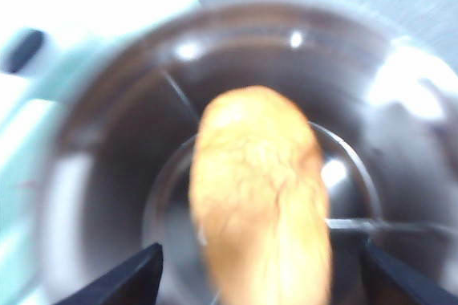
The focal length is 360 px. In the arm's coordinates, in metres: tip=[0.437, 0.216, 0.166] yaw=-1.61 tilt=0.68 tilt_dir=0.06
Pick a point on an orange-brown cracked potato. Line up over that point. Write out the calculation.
Orange-brown cracked potato: pixel (261, 209)
Going straight down, the gripper lands at: (263, 254)
Gap right in the picture ≈ -0.001 m
Gap up in the picture ≈ 0.015 m
Picture right, in the arm's axes = (cos(yaw), sin(yaw)) = (cos(-1.61), sin(-1.61)) = (-0.039, -0.999)
Picture up, in the arm's axes = (-sin(yaw), cos(yaw)) = (0.999, -0.039)
Move = gap right × picture right + gap up × picture up = -0.001 × (-0.039, -0.999) + 0.015 × (0.999, -0.039) = (0.015, 0.000) m
Goal = tip + move = (0.437, 0.216) + (0.015, 0.000) = (0.452, 0.216) m
Distance to move = √(0.015² + 0.000²) = 0.015 m
Lined up before the move (within 0.02 m)? 0.015 < 0.02, so yes
